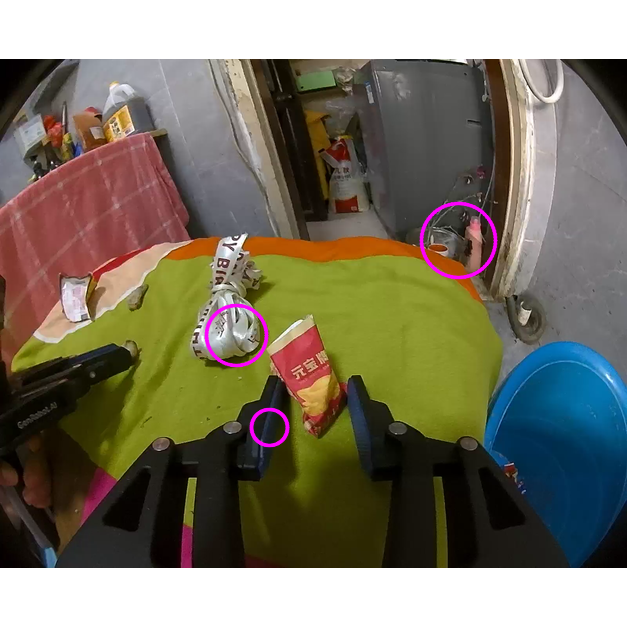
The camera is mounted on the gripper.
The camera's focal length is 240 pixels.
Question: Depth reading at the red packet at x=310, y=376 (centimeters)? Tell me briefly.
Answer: The estimated depth of the red packet at x=310, y=376 from the camera is 10.4 centimeters.

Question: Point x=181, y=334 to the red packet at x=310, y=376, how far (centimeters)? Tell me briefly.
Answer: Between point x=181, y=334 and the red packet at x=310, y=376, the distance is 11.8 centimeters.

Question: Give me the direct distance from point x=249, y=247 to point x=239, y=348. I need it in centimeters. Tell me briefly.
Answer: Taking depth into account, point x=249, y=247 and point x=239, y=348 are 13.8 centimeters apart.

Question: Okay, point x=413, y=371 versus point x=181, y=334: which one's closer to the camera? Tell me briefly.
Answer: Of point x=413, y=371 and point x=181, y=334, the camera is closer to point x=413, y=371.

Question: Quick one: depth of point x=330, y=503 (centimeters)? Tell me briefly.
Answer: The camera sees point x=330, y=503 at a depth of 7.8 centimeters.

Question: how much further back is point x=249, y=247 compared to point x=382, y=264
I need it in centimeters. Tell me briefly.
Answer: Point x=249, y=247 sits deeper in the scene than point x=382, y=264, by 5.3 centimeters.

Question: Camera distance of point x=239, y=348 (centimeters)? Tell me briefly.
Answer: Relative to the camera, point x=239, y=348 sits at a depth of 13.5 centimeters.

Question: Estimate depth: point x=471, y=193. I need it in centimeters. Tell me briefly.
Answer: Seen from the camera, point x=471, y=193 lies at a depth of 69.9 centimeters.

